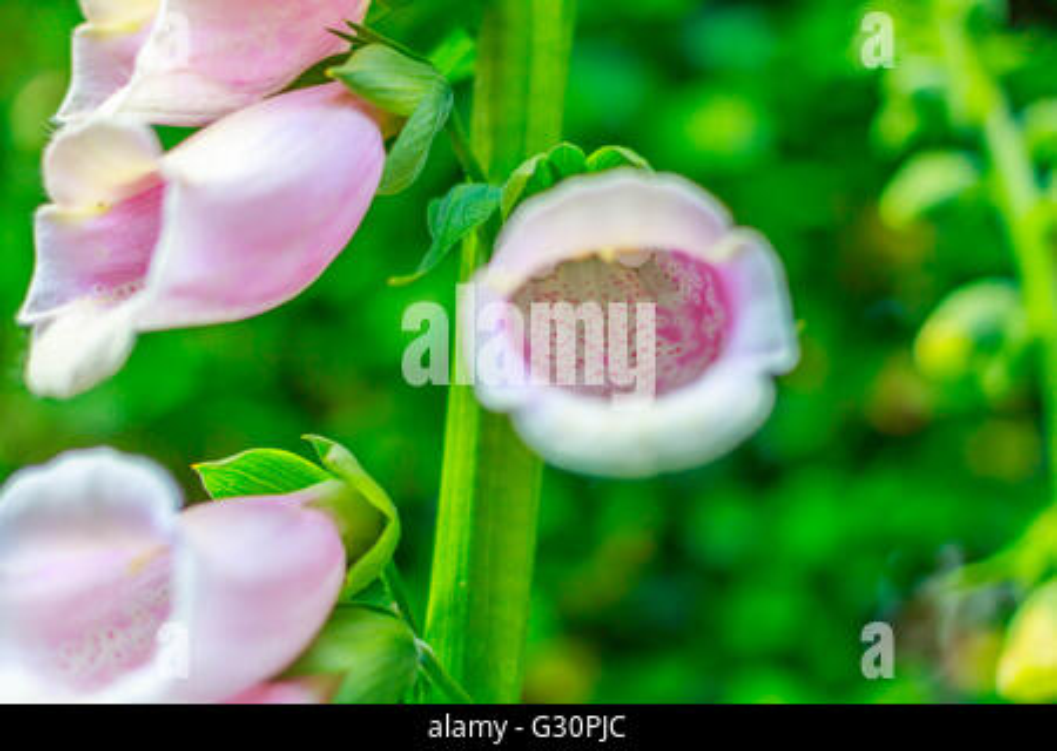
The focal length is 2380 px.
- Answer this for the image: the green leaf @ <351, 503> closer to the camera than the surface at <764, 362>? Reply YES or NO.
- NO.
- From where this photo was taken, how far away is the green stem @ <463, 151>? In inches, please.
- 10.0 inches.
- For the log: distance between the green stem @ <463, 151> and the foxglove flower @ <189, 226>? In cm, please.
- 3.9 centimetres.
